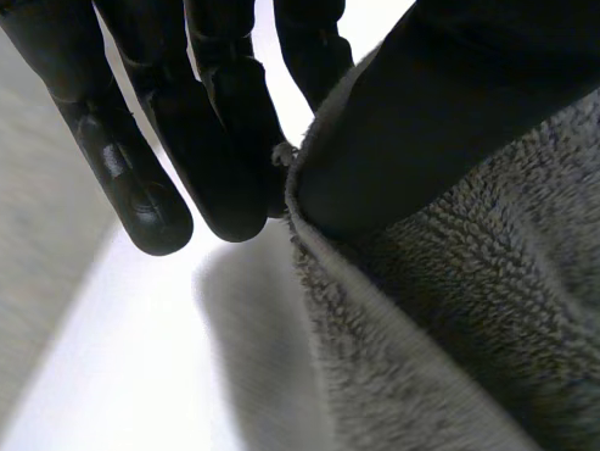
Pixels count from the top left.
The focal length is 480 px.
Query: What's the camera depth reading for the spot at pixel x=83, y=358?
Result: 50.0 centimetres.
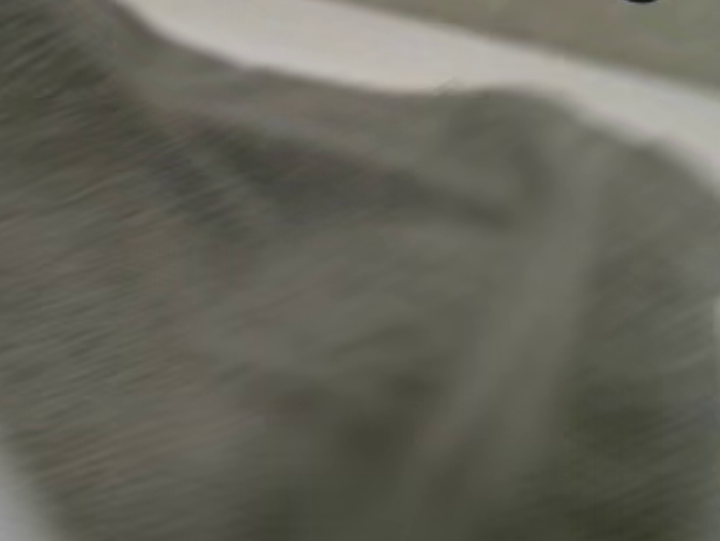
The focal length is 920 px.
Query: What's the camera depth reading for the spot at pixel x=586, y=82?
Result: 67.8 centimetres.
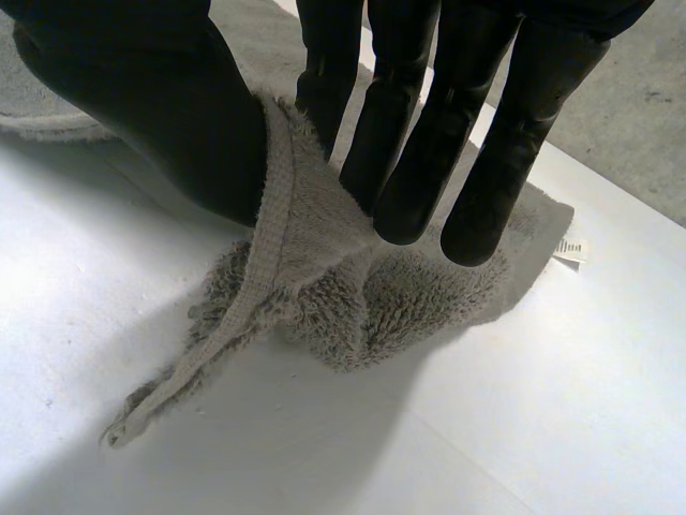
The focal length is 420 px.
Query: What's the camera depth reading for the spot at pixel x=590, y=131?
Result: 55.7 centimetres.
